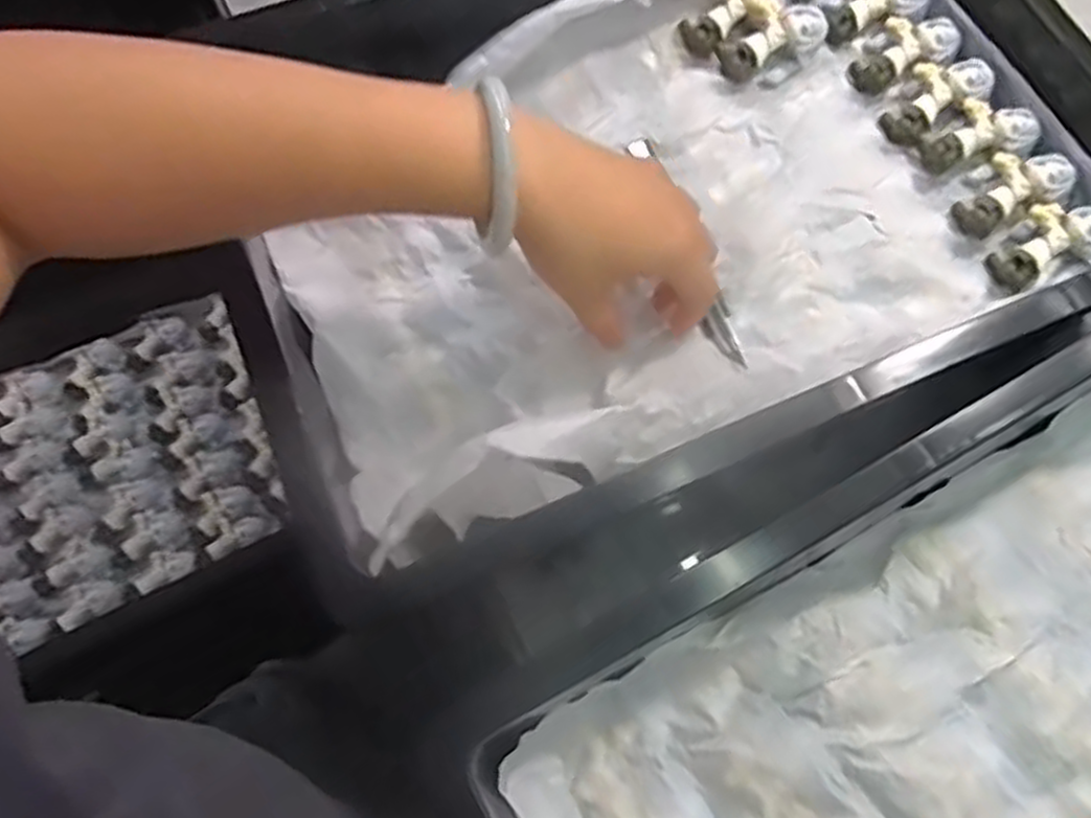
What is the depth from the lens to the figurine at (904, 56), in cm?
47.2
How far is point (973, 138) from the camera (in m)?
0.439
